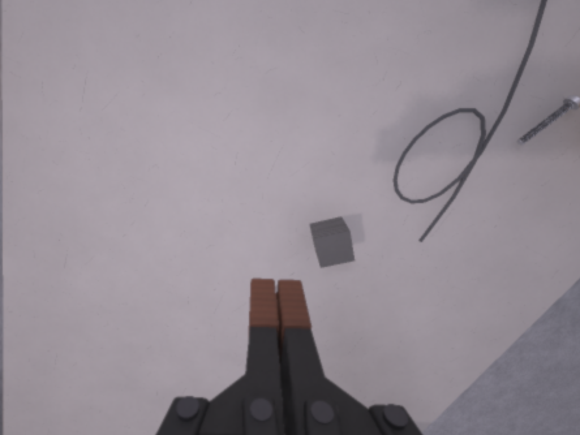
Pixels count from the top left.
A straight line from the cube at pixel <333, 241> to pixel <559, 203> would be 20.5 cm long.
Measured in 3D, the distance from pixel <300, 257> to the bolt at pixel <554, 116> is 22.5 cm.
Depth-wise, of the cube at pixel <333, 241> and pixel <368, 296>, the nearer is the cube at pixel <333, 241>.
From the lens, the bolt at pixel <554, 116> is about 25.8 cm away.
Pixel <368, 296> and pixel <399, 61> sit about 21.8 cm from each other.
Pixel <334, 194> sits 27.6 cm from the camera.
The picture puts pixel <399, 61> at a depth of 23.7 cm.
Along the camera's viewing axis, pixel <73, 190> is 25.0 cm out.
